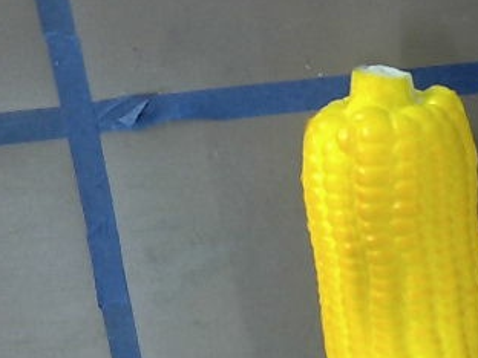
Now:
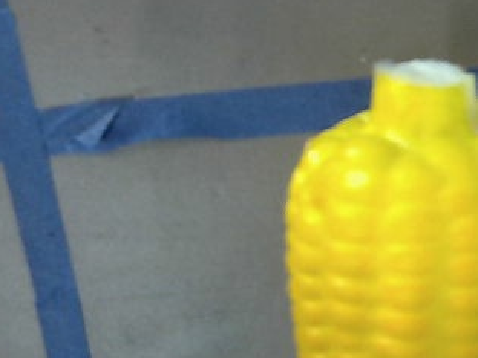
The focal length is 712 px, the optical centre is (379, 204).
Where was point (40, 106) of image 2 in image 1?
[95, 99]
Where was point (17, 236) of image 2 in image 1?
[76, 188]
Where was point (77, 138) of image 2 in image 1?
[120, 120]
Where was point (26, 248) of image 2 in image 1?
[82, 196]
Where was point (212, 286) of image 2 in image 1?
[209, 220]
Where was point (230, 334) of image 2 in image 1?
[221, 253]
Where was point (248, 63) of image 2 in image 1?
[233, 70]
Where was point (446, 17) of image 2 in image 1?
[359, 40]
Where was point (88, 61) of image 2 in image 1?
[127, 70]
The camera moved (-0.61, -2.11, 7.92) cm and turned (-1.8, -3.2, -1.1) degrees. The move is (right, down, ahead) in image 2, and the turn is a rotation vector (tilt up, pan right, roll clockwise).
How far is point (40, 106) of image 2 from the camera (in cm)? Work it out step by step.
Same point in image 1: (95, 99)
Lens distortion: small
With the camera's turn undone = (95, 99) rotated by (1.8, 3.2, 1.1) degrees = (141, 73)
Shift in x = 141 - 40 = 101 px
Pixels from centre = 141 - 379 = -238 px
Depth = (focal length · move right - pixels from centre · move ahead) / shift = (712 · (-0.61) - (-238) · 7.92) / 101 = (-434.32 - (-1884.96)) / 101 = 1450.64 / 101 = 14.4 cm
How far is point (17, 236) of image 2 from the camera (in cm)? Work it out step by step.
Same point in image 1: (76, 188)
Lens distortion: small
With the camera's turn undone = (76, 188) rotated by (1.8, 3.2, 1.1) degrees = (122, 161)
Shift in x = 122 - 17 = 105 px
Pixels from centre = 122 - 379 = -257 px
Depth = (focal length · move right - pixels from centre · move ahead) / shift = (712 · (-0.61) - (-257) · 7.92) / 105 = (-434.32 - (-2035.44)) / 105 = 1601.12 / 105 = 15.2 cm
